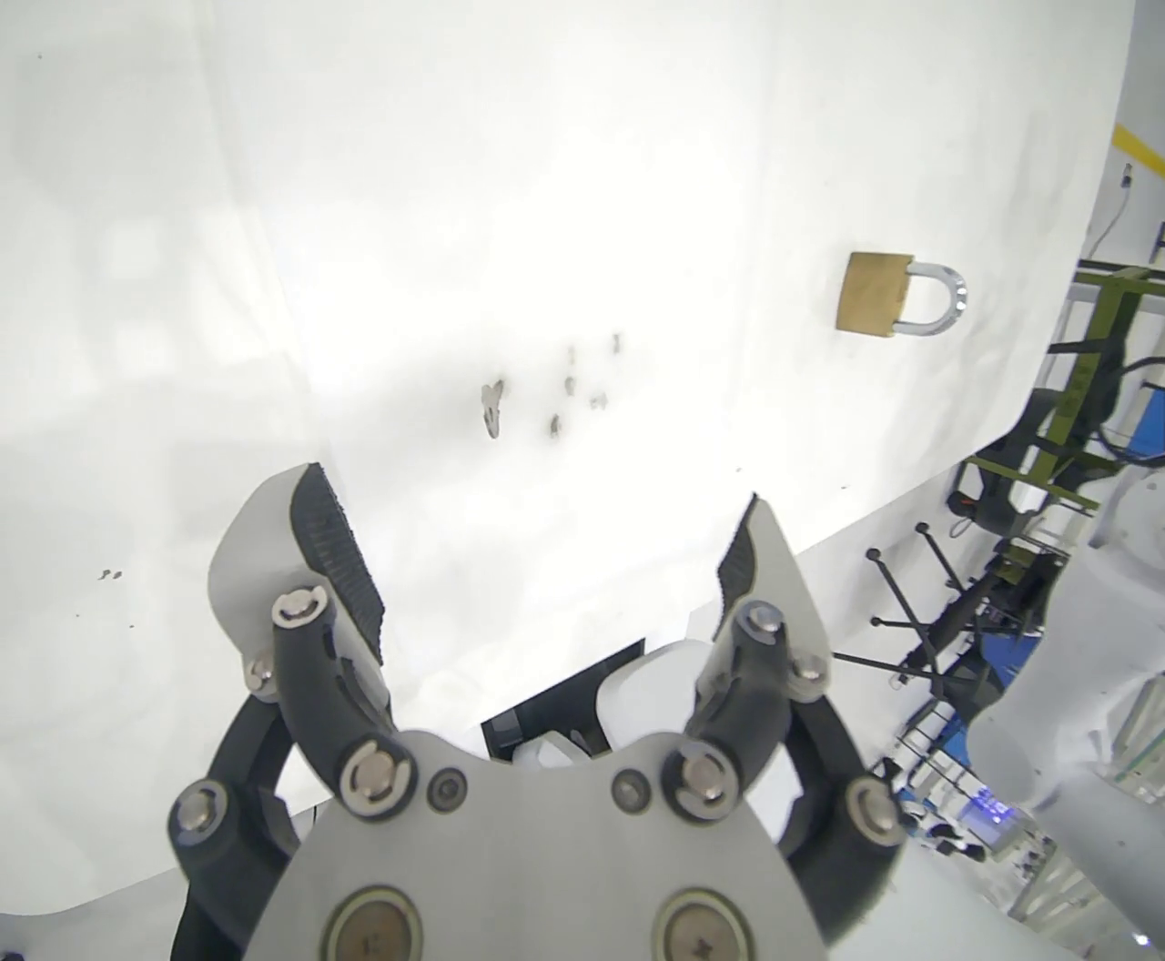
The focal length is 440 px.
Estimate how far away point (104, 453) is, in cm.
12.8
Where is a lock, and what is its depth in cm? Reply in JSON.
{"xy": [876, 296], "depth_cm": 23.8}
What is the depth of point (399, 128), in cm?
12.8
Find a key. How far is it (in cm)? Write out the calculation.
Pixel: (491, 410)
Endpoints: (488, 433), (493, 383)
Apparent span = √((493 − 488)² + (433 − 383)²) = 50 px
Physical span ≈ 2.1 cm
Depth = focal length × physical span ÷ apparent span = 440 × 2.1 ÷ 50 = 18.5 cm
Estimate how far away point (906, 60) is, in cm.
20.3
